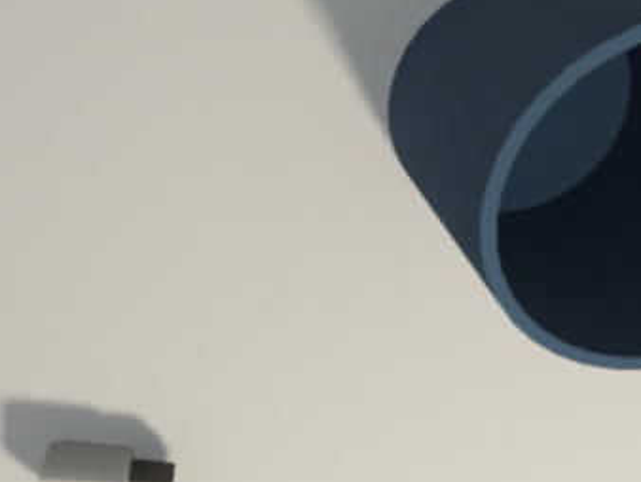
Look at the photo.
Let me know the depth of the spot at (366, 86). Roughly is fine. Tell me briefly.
Looks like 20 cm.
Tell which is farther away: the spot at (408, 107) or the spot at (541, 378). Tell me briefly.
The spot at (541, 378), I'd say.
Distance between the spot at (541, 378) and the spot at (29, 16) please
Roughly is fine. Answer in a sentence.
I get 20 cm.
